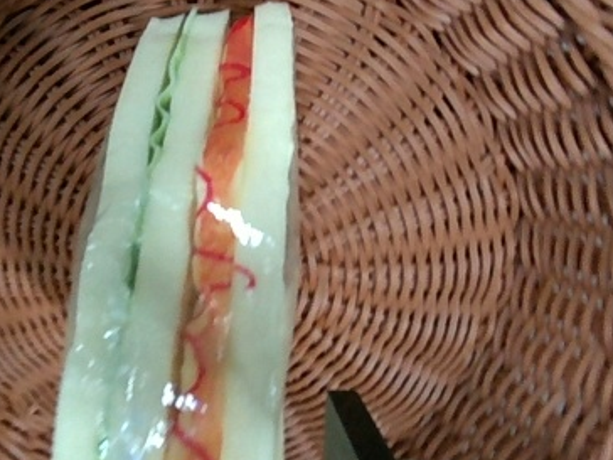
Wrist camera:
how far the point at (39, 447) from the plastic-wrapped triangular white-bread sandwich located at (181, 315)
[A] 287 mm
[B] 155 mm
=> B
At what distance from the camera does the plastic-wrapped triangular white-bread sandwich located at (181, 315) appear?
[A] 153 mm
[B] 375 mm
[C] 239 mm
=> A
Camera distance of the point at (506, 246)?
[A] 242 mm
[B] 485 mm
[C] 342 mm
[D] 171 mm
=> A
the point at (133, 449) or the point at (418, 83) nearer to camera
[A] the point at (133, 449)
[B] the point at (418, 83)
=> A
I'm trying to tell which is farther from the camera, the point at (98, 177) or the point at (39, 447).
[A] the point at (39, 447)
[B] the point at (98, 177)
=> A
